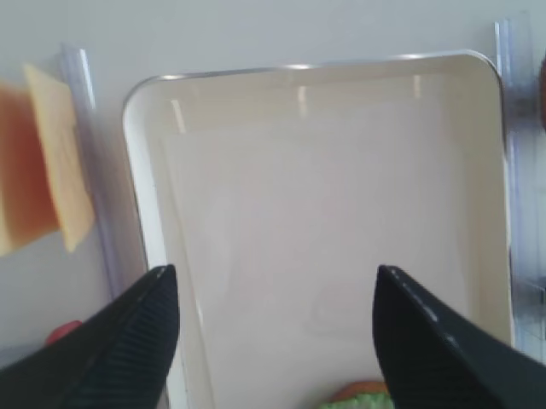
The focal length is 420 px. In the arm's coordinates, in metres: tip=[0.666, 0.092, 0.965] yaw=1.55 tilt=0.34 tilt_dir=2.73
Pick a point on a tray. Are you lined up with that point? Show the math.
Tray: at (288, 179)
Where the gripper would land: (239, 212)
Gap right in the picture ≈ 0.035 m
Gap up in the picture ≈ 0.024 m
Picture right, in the arm's axes = (cos(yaw), sin(yaw)) = (cos(1.55), sin(1.55)) = (0.021, 1.000)
Picture up, in the arm's axes = (-sin(yaw), cos(yaw)) = (-1.000, 0.021)
Move = gap right * picture right + gap up * picture up = 0.035 * (0.021, 1.000) + 0.024 * (-1.000, 0.021) = (-0.023, 0.036) m
Target = tip + move = (0.666, 0.092) + (-0.023, 0.036) = (0.643, 0.128) m
Length of the move = sqrt((-0.023)^2 + 0.036^2) = 0.043 m
Lined up (within 0.02 m)? 0.043 >= 0.02, so no
